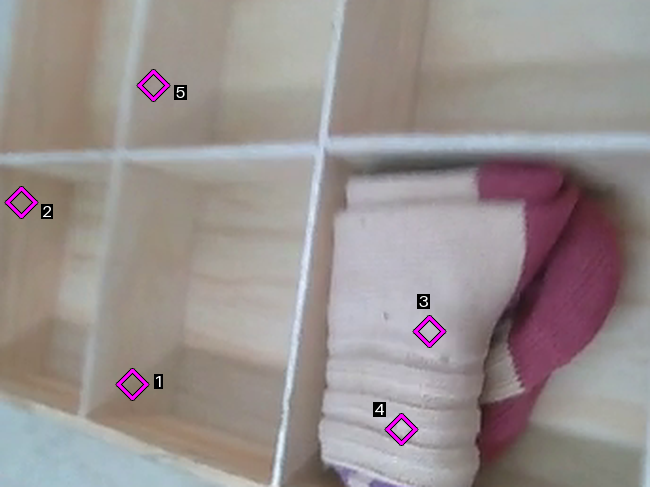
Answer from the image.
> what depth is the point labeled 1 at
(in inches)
Looks like 12.5 in.
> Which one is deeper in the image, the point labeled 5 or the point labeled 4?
I think the point labeled 5.
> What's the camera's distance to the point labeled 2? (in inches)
It's about 15.4 in away.
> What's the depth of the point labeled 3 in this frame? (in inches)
About 7.8 in from the camera.
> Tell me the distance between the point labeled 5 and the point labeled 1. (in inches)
They're about 5.0 in apart.
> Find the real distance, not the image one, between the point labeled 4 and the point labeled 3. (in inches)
It's about 1.1 in.
